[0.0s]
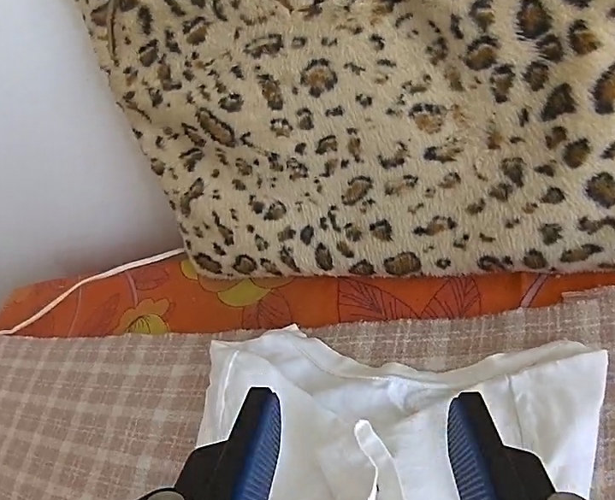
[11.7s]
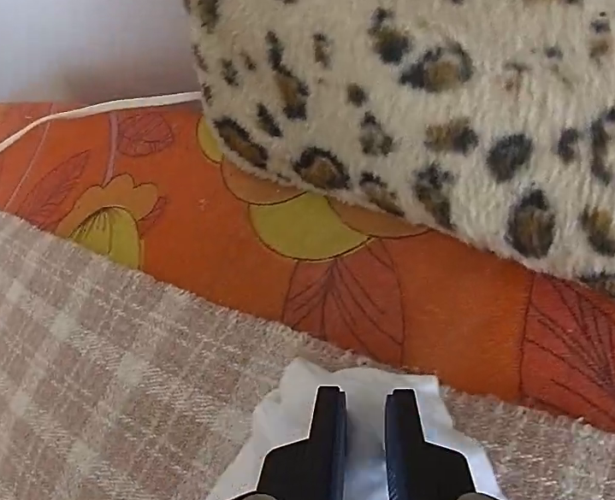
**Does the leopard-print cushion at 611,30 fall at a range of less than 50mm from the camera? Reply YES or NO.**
NO

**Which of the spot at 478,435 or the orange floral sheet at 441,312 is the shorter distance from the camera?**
the spot at 478,435

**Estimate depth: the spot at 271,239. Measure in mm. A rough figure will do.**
190mm

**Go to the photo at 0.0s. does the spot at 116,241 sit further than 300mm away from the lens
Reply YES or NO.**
YES

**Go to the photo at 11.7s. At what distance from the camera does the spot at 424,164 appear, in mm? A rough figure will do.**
139mm

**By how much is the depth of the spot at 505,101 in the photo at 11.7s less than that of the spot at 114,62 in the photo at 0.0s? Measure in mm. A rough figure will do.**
232mm

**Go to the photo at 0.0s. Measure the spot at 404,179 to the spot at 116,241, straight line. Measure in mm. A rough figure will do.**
382mm

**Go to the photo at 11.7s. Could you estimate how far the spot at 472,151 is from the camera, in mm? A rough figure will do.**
128mm

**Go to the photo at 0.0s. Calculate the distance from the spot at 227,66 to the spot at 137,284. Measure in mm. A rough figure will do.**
251mm

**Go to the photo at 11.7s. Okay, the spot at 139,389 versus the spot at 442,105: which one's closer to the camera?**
the spot at 442,105

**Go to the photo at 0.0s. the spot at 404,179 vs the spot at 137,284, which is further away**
the spot at 137,284

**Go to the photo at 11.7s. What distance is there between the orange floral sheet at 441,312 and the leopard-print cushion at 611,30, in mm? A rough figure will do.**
94mm

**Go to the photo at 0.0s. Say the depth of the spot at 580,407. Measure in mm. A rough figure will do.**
230mm

